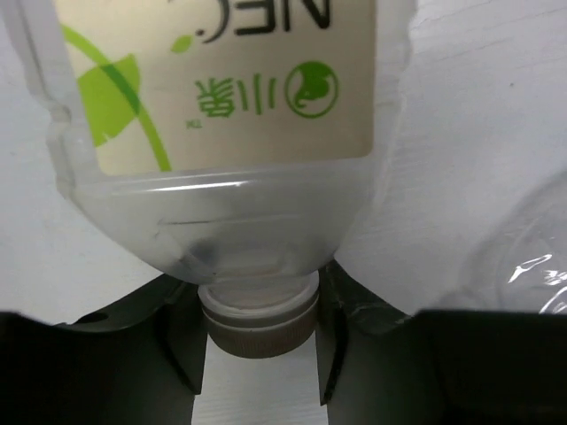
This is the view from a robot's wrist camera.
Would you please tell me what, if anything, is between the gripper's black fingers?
The capped end of a whitish plastic bottle is between the fingers.
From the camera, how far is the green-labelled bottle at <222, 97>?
64 mm
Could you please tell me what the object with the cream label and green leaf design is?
It is a whitish, translucent plastic bottle.
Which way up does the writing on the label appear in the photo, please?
Upside down.
